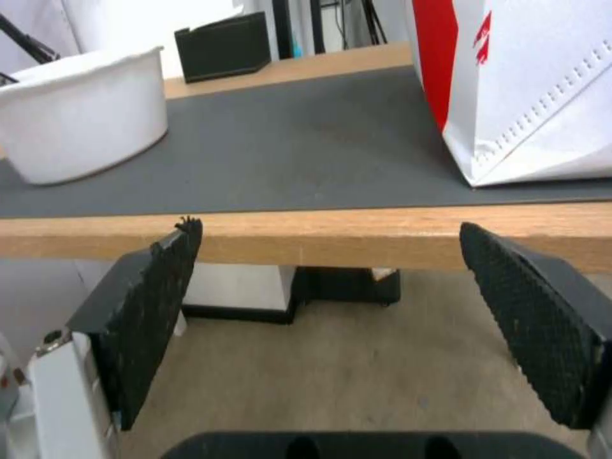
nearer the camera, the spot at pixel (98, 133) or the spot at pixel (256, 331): the spot at pixel (98, 133)
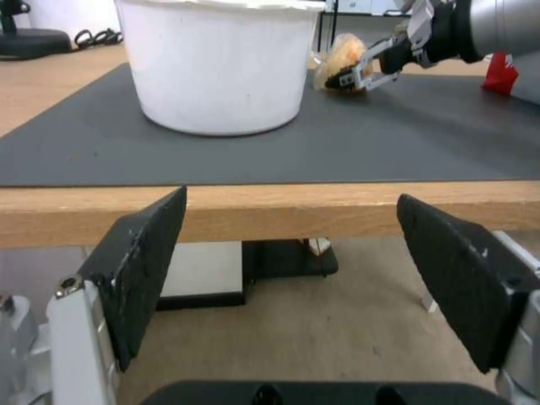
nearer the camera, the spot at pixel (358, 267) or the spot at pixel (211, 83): the spot at pixel (211, 83)
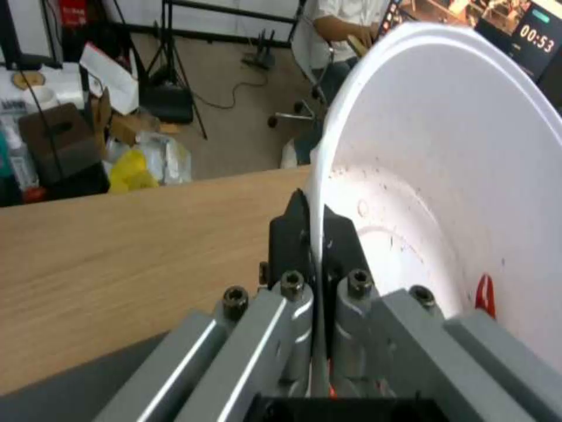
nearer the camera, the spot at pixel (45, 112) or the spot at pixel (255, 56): the spot at pixel (45, 112)
